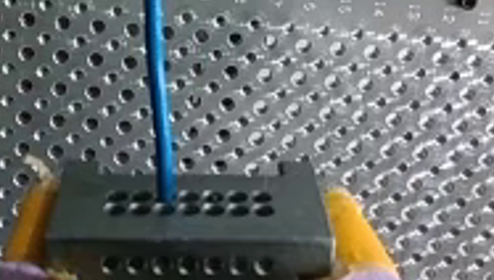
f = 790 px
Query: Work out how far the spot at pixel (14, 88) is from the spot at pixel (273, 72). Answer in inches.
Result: Measured point to point, the spot at pixel (14, 88) and the spot at pixel (273, 72) are 6.0 in apart.
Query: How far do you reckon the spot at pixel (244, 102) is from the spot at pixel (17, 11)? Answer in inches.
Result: The Euclidean distance from the spot at pixel (244, 102) to the spot at pixel (17, 11) measures 5.6 in.
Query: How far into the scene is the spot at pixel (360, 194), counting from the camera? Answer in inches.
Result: In camera coordinates, the spot at pixel (360, 194) has a depth of 19.8 in.
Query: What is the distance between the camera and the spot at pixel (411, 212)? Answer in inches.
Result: From the lens, the spot at pixel (411, 212) is about 20.1 in away.
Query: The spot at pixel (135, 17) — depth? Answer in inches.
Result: The depth of the spot at pixel (135, 17) is 17.6 in.
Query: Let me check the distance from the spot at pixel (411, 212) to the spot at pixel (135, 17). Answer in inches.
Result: The spot at pixel (411, 212) and the spot at pixel (135, 17) are 8.3 in apart.
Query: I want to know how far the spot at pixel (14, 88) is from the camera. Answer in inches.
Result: In camera coordinates, the spot at pixel (14, 88) has a depth of 17.9 in.
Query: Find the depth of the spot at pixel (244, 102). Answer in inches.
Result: The camera is separated from the spot at pixel (244, 102) by 18.6 in.
